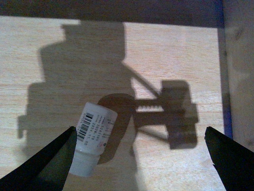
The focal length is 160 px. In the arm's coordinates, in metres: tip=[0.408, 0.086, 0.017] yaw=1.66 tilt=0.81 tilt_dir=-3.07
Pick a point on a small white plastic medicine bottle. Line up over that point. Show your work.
Small white plastic medicine bottle: at (94, 137)
Where the gripper would land: (133, 136)
Offset right in the picture ≈ -0.032 m
Offset up in the picture ≈ -0.002 m
Picture right, in the arm's axes = (cos(yaw), sin(yaw)) = (cos(1.66), sin(1.66)) = (-0.089, 0.996)
Picture up, in the arm's axes = (-sin(yaw), cos(yaw)) = (-0.996, -0.089)
Move = offset right · picture right + offset up · picture up = -0.032 · (-0.089, 0.996) + (-0.002) · (-0.996, -0.089) = (0.005, -0.032) m
Goal = tip + move = (0.408, 0.086) + (0.005, -0.032) = (0.413, 0.054) m
Length of the move = √(0.005² + (-0.032)²) = 0.032 m
Lined up to begin with (within 0.02 m)? 0.032 ≥ 0.02, so no
